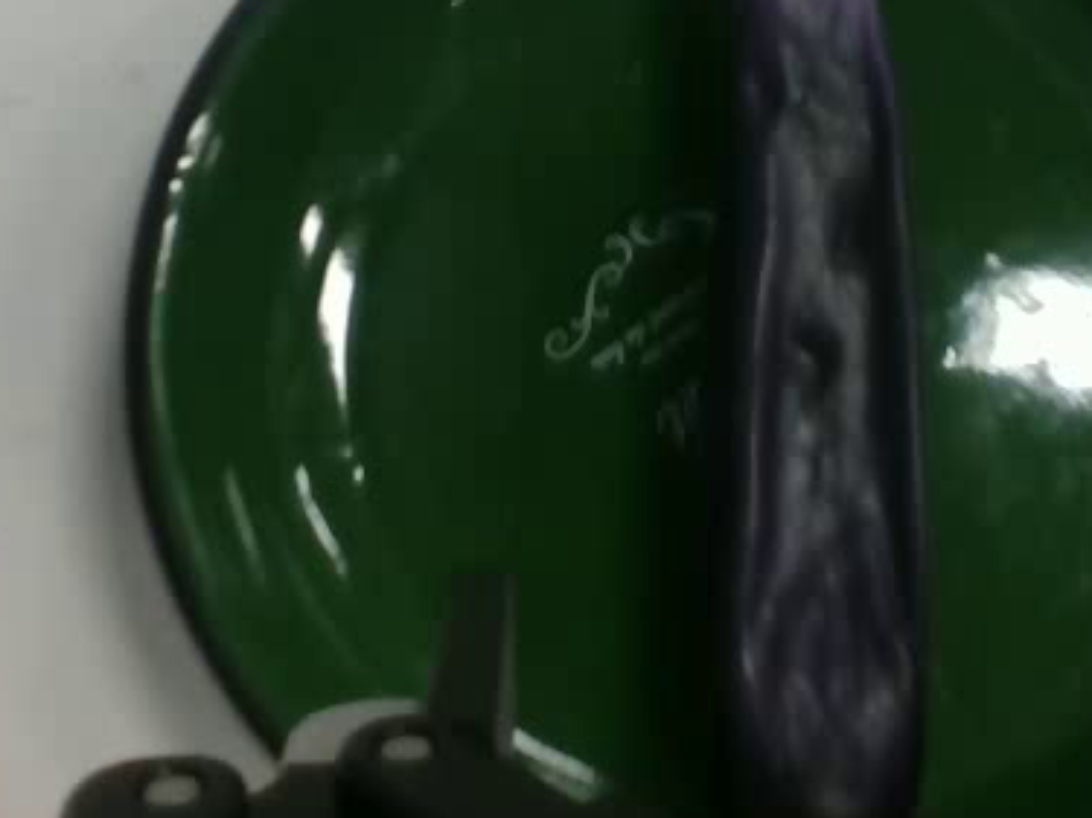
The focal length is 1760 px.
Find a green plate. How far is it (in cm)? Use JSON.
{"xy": [423, 321], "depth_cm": 33.6}
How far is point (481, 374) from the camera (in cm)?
33.3
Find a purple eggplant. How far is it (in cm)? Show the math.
Position in the image: (819, 432)
Opposite edges: (733, 315), (913, 312)
Span in pixels = sqrt((913 - 733)^2 + (315 - 312)^2) = 180 px
Real span ≈ 3.0 cm
Distance = focal length * real span / span in pixels = 1760 * 3.0 / 180 = 29.3 cm
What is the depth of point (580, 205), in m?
0.344
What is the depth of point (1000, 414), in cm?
33.1
